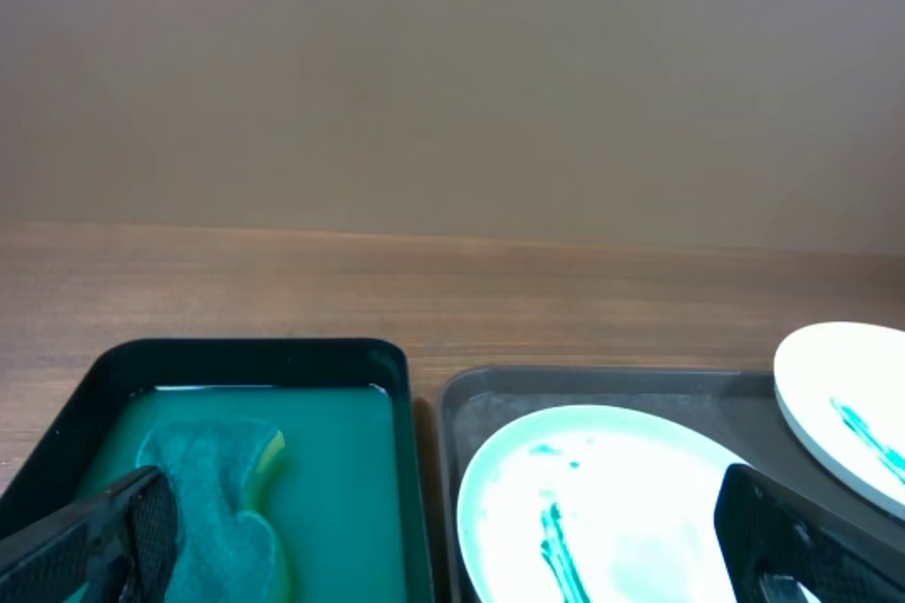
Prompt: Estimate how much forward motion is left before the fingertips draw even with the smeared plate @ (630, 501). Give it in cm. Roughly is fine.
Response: 15 centimetres

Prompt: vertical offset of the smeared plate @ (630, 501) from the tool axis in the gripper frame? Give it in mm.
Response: down: 163 millimetres

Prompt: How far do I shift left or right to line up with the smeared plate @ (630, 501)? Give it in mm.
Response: right: 103 millimetres

